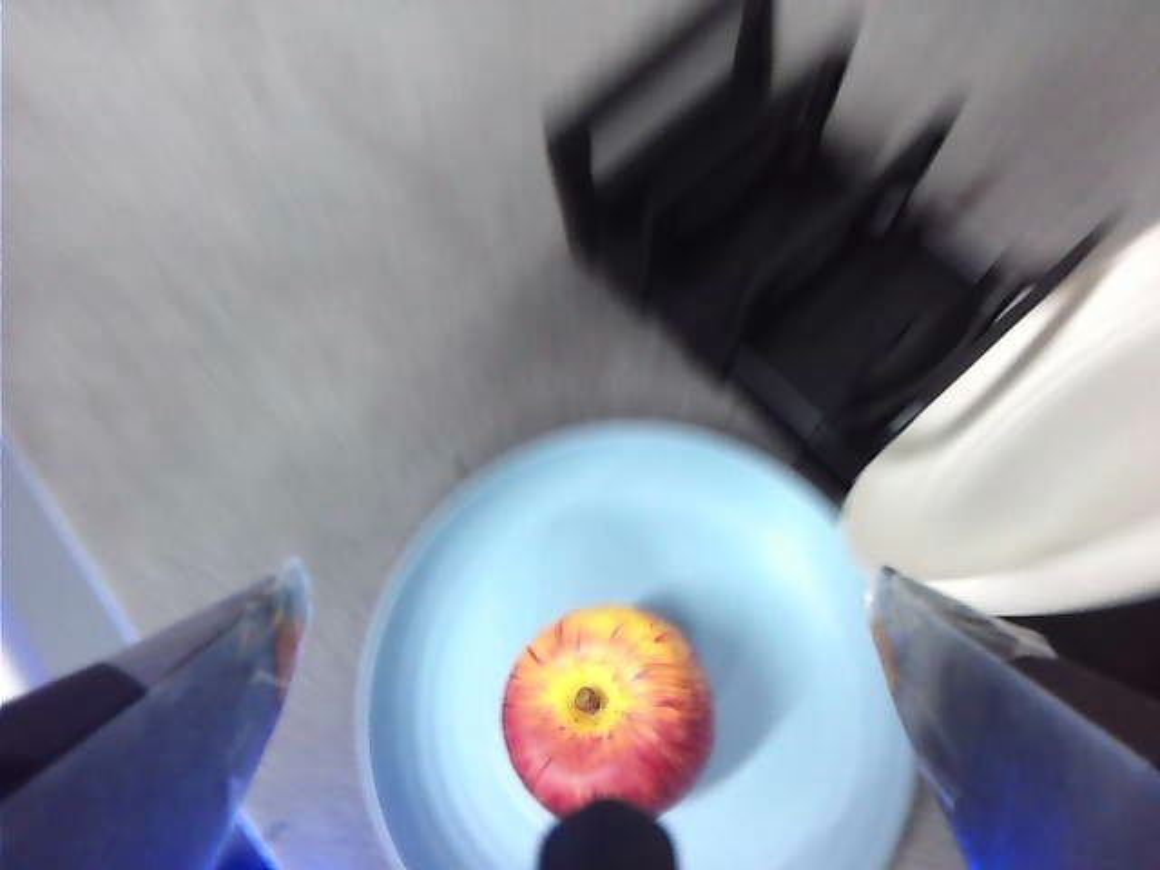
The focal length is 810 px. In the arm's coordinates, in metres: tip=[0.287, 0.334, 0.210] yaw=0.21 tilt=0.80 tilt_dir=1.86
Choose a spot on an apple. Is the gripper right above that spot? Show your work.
Apple: at (604, 707)
Spot straight below the gripper: (624, 686)
Offset right in the image: about -0.006 m
Offset up in the image: about -0.006 m
Image right, in the arm's axes = (cos(yaw), sin(yaw)) = (cos(0.21), sin(0.21)) = (0.978, 0.208)
Image up, in the arm's axes = (-sin(yaw), cos(yaw)) = (-0.208, 0.978)
Move = offset right * image right + offset up * image up = -0.006 * (0.978, 0.208) + (-0.006) * (-0.208, 0.978) = (-0.005, -0.007) m
Target = tip + move = (0.287, 0.334) + (-0.005, -0.007) = (0.282, 0.327) m
Distance to move = sqrt((-0.005)^2 + (-0.007)^2) = 0.009 m
Lined up (within 0.02 m)? 0.009 < 0.02, so yes
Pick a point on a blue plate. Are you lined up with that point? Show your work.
Blue plate: at (470, 597)
Spot straight below the gripper: (624, 686)
Offset right in the image: about -0.064 m
Offset up in the image: about 0.041 m
Image right, in the arm's axes = (cos(yaw), sin(yaw)) = (cos(0.21), sin(0.21)) = (0.978, 0.208)
Image up, in the arm's axes = (-sin(yaw), cos(yaw)) = (-0.208, 0.978)
Move = offset right * image right + offset up * image up = -0.064 * (0.978, 0.208) + 0.041 * (-0.208, 0.978) = (-0.071, 0.027) m
Target = tip + move = (0.287, 0.334) + (-0.071, 0.027) = (0.216, 0.361) m
Distance to move = sqrt((-0.071)^2 + 0.027^2) = 0.076 m
Lined up (within 0.02 m)? 0.076 >= 0.02, so no
